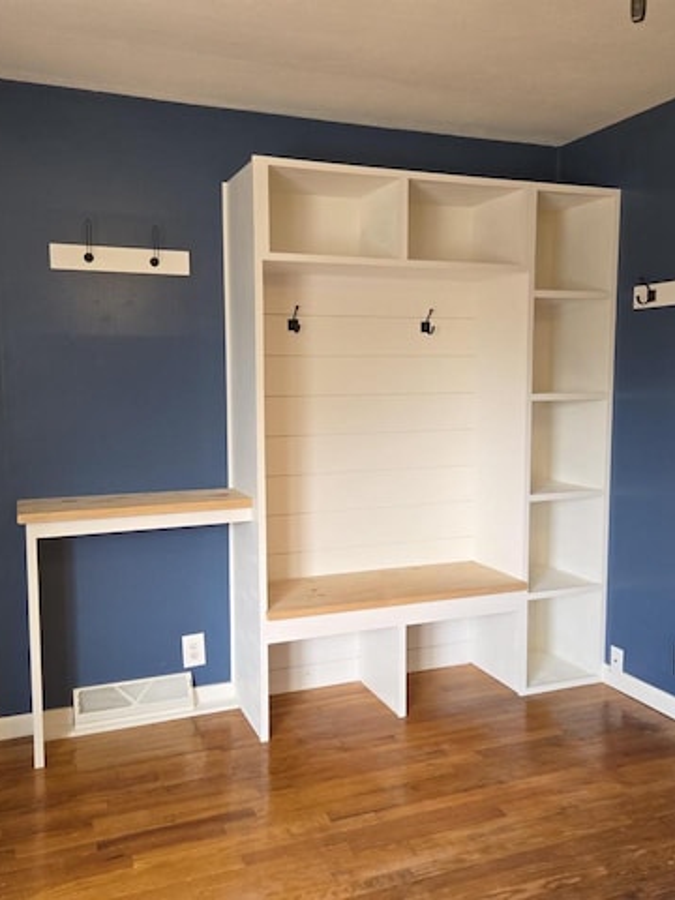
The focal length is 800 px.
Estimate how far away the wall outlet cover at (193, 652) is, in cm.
326.6
